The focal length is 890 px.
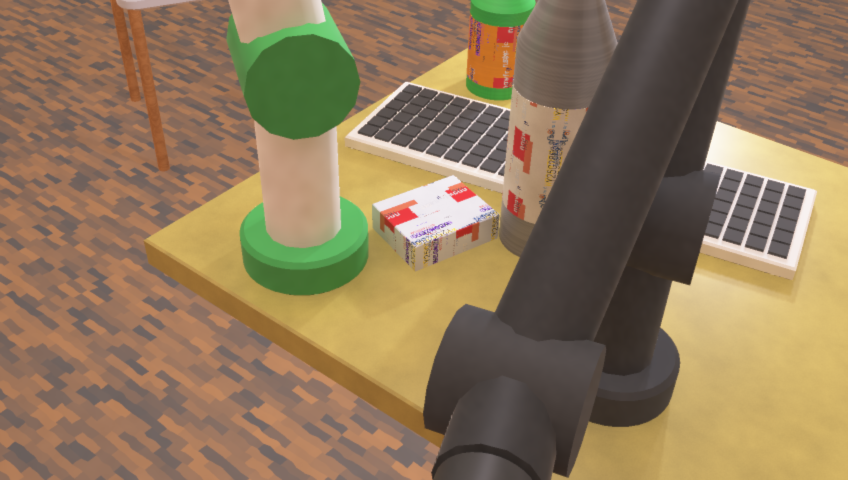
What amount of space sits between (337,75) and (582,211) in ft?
0.740

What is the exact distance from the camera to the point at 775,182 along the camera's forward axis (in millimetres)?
830

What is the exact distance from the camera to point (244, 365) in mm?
1733

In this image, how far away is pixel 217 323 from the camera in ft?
5.979

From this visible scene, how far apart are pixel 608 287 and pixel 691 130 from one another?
12.6 centimetres

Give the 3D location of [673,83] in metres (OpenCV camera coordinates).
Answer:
(0.136, -0.086, 0.485)

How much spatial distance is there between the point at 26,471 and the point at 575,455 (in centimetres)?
134.2

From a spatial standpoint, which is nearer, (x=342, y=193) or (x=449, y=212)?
(x=449, y=212)

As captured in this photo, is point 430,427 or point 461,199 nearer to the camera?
point 430,427

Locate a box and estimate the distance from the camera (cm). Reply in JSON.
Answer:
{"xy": [434, 222], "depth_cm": 75.3}

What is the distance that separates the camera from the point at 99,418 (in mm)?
1622

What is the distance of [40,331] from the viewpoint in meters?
1.793

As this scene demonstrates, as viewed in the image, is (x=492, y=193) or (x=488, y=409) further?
(x=492, y=193)

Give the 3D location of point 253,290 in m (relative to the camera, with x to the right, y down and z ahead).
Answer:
(-0.139, 0.041, 0.721)

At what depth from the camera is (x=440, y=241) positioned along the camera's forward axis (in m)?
0.740

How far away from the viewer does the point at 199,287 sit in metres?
0.749

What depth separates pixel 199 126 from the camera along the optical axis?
7.937ft

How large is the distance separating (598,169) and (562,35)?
0.197m
